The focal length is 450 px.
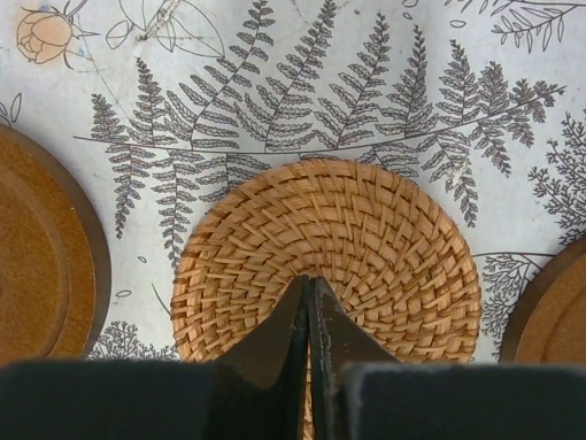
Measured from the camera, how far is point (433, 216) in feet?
0.481

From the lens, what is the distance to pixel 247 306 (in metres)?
0.155

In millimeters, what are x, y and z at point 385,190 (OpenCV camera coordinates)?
(30, -10, 147)

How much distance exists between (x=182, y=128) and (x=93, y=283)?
60mm

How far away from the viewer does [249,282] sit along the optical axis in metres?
0.154

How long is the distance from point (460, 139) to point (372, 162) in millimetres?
30

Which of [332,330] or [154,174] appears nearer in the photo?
[332,330]

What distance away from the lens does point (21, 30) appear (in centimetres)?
15.4

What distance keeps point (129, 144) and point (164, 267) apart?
0.145ft

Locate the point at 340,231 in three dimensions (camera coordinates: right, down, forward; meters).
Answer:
(0.016, 0.004, 0.149)

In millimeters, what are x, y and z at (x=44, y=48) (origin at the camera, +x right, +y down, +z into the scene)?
(-83, -57, 154)

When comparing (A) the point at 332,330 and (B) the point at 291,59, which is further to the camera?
(B) the point at 291,59

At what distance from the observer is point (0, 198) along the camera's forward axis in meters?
0.151

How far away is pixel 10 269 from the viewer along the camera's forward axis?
0.507 ft

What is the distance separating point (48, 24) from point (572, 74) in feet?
0.570

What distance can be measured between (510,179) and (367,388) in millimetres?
138

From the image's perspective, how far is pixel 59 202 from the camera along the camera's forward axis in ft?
0.484

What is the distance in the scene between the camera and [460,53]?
145mm

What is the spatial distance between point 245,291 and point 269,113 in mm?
61

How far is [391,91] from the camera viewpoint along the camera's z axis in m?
0.148

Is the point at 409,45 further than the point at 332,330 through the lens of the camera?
Yes
